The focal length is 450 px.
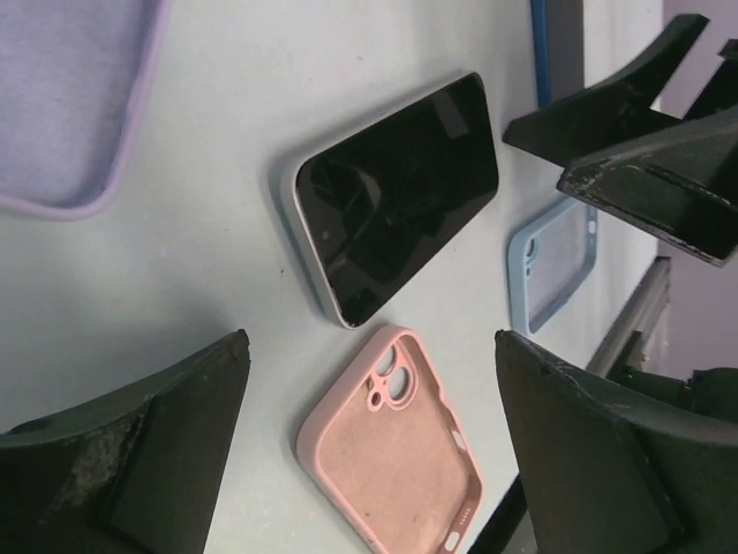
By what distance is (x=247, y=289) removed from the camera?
0.152 metres

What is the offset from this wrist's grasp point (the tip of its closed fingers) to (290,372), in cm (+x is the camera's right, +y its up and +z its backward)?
(-2.9, -1.7, -2.0)

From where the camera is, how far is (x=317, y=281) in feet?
0.554

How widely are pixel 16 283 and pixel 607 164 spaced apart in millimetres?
207

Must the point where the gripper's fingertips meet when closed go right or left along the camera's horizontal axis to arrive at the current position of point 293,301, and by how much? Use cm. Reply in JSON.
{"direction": "left", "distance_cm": 2.8}

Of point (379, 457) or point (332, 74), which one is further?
point (379, 457)

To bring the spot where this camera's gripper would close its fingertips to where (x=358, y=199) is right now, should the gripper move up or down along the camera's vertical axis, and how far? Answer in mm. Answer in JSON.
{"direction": "up", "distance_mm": 49}

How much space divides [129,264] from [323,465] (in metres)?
0.109

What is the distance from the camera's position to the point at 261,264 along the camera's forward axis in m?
0.155

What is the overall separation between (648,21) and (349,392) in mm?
561

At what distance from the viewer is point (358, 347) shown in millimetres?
195

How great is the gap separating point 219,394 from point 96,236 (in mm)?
53

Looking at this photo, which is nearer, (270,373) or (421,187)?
(270,373)

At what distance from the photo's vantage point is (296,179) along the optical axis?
0.496ft

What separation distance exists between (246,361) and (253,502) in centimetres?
5.5

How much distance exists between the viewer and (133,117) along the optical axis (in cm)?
11.9

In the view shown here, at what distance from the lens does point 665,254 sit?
724mm

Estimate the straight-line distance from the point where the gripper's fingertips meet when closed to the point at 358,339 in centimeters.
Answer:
4.6

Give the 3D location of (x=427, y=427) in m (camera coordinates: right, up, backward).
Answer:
(0.028, -0.077, -0.235)

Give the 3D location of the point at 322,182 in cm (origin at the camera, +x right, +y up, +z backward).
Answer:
(-1.8, 3.5, -16.0)

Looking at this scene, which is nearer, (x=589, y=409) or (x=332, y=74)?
(x=589, y=409)

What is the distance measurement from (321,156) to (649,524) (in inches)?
5.36

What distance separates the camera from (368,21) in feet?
0.596

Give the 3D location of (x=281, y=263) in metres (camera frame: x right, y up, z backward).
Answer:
(-0.033, 0.006, -0.162)

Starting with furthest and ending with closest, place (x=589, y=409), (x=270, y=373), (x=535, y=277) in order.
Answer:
(x=535, y=277) > (x=270, y=373) > (x=589, y=409)

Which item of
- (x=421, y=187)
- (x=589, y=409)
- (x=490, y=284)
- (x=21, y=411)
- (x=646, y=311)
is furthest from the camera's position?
(x=646, y=311)

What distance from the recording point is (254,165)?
14.9 centimetres
